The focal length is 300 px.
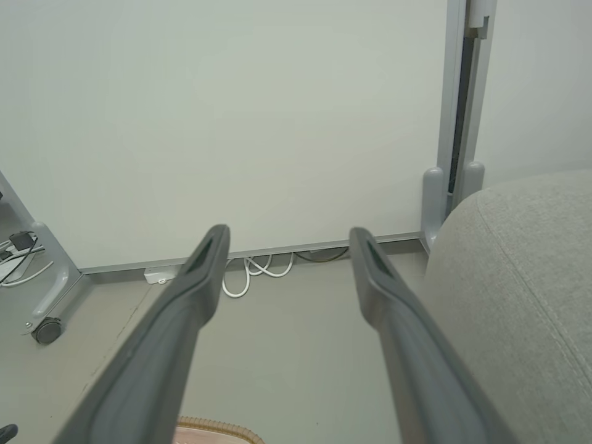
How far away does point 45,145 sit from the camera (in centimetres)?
62.7

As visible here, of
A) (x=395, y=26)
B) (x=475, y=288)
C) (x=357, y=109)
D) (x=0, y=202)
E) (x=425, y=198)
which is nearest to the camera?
(x=475, y=288)

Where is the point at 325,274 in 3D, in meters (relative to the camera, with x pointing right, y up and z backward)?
(0.074, -0.133, -0.776)

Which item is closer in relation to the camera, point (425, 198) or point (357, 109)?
point (357, 109)

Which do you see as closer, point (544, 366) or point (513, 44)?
point (544, 366)

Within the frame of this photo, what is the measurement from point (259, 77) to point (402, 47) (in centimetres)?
25.4

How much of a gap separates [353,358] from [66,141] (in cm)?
74.1

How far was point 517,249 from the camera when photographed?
0.896ft

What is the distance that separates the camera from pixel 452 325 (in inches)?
13.02

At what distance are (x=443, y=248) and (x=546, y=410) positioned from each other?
0.214 m

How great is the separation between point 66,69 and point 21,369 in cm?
68.1

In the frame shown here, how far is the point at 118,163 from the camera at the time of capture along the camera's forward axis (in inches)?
25.44

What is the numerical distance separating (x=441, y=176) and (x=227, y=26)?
1.644 feet

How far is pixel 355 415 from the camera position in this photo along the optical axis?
0.494 meters

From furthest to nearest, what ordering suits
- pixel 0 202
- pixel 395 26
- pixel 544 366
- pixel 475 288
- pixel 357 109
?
1. pixel 0 202
2. pixel 357 109
3. pixel 395 26
4. pixel 475 288
5. pixel 544 366

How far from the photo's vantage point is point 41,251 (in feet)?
3.638

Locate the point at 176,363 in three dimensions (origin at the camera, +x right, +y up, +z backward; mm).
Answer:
(-27, -31, -66)

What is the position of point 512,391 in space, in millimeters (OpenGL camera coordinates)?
(162, -127, -220)

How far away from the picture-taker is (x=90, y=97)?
568 mm

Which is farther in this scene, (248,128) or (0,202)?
(0,202)

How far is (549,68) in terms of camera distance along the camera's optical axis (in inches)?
20.11

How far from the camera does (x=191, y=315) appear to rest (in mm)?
76

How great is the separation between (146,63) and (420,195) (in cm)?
61.0
